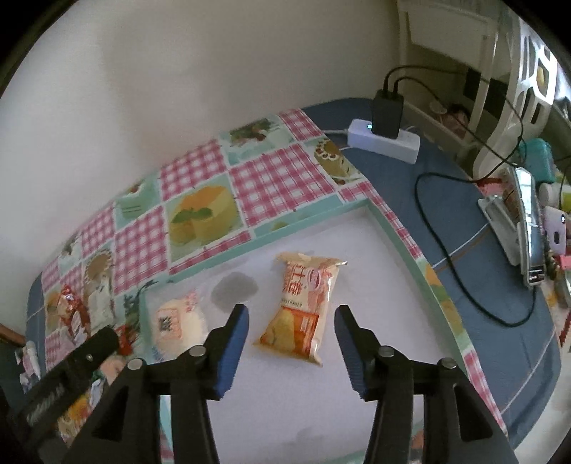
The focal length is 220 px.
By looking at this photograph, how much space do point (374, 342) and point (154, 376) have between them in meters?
0.088

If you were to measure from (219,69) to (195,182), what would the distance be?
0.215 metres

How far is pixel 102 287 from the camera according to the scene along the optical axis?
0.892ft

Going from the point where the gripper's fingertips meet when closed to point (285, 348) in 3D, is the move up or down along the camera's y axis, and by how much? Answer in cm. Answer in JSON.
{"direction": "down", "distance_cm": 4.6}

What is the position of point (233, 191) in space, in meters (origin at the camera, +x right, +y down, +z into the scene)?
(-0.080, -0.086, 0.302)

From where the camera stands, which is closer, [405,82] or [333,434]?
[333,434]

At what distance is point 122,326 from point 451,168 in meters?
0.554

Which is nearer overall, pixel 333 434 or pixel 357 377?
pixel 357 377

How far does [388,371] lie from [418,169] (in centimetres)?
31.2

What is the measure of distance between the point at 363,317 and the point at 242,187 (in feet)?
0.771

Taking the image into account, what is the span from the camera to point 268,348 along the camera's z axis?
18.1 cm

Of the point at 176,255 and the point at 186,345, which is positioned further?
the point at 176,255

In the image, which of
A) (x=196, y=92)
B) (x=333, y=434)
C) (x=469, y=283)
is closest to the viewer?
(x=333, y=434)

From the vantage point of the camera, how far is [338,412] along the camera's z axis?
15.8cm

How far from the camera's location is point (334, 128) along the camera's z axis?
1.104ft

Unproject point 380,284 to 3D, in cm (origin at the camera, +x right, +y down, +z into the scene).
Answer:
(9.2, 3.3, 20.7)

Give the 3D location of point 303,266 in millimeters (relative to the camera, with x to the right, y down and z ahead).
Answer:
(13, 13, 188)

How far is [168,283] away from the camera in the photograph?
224mm

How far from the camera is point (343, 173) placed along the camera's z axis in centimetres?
28.6

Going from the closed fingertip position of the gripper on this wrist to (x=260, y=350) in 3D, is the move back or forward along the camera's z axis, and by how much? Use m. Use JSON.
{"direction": "forward", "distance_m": 0.069}

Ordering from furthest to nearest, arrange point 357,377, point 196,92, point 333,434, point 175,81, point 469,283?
point 196,92 > point 175,81 > point 469,283 > point 333,434 > point 357,377

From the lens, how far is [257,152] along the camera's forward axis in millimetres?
327

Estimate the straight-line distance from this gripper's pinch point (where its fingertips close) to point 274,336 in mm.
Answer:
62

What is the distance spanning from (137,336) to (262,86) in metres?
0.460

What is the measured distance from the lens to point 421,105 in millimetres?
377

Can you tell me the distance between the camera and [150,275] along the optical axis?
264 mm

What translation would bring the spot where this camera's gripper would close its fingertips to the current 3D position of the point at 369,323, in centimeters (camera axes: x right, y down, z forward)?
(7.6, 3.2, 6.3)
